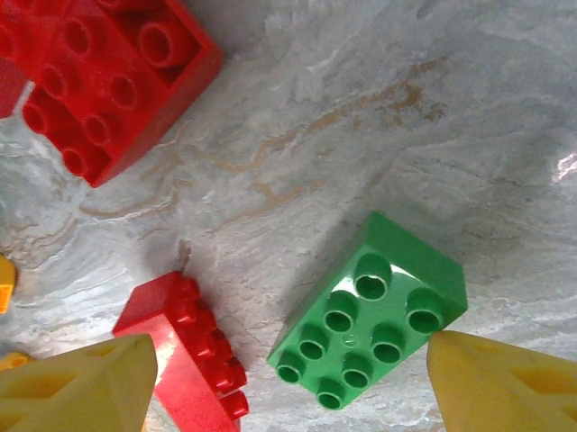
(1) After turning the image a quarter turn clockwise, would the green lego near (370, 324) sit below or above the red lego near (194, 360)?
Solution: below
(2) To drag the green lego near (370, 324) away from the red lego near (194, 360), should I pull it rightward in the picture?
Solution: yes
